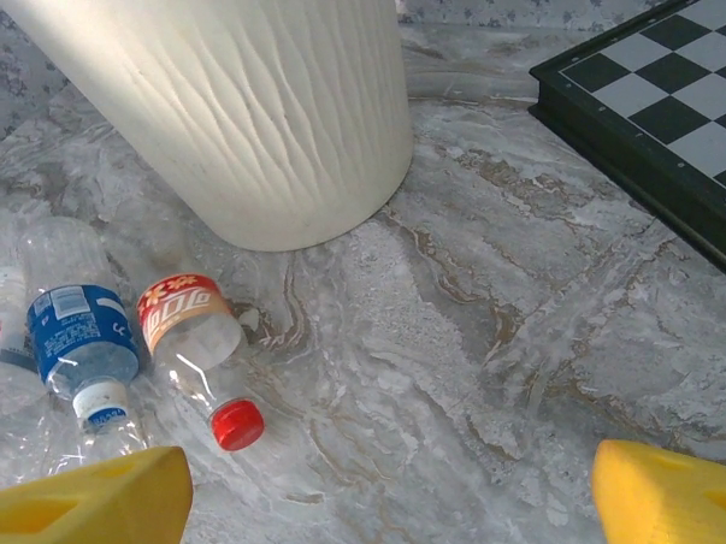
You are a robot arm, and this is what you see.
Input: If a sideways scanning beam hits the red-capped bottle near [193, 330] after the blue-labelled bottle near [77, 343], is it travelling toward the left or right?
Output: right
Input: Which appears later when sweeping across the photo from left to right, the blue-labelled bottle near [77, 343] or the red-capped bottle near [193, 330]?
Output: the red-capped bottle
